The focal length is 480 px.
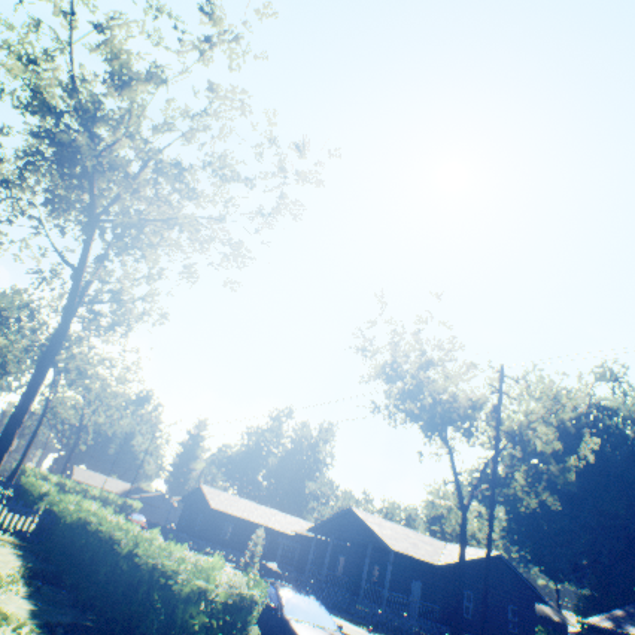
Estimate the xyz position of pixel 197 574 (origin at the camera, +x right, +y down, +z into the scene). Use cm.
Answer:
(-172, 363, 730)

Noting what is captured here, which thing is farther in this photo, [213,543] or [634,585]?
[213,543]

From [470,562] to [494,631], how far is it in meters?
4.85

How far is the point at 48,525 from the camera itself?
828 inches

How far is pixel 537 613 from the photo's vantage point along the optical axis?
67181 millimetres

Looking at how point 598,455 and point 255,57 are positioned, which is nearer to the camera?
point 255,57

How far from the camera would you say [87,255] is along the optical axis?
73.2ft

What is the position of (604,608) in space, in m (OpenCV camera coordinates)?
(28.07, 28.00, 49.74)

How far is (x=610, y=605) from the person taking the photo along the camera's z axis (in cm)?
4837

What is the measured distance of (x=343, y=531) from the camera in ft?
130

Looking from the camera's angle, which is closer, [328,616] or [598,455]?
[328,616]

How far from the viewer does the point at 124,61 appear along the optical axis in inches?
716

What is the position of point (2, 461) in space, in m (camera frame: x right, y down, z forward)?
(-12.61, 5.60, 19.86)

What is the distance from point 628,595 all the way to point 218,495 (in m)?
43.3

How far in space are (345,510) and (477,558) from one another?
10376 millimetres

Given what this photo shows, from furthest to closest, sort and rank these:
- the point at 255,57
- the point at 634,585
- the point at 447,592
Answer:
the point at 634,585, the point at 447,592, the point at 255,57

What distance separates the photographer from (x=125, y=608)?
27.9ft

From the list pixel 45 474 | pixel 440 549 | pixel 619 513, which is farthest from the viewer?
pixel 45 474

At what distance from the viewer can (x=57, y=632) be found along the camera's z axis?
370 inches

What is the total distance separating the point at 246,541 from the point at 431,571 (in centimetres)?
2763

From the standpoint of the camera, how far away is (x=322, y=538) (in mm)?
47964

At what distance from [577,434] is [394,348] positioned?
2930 cm

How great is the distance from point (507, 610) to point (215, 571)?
3937 centimetres
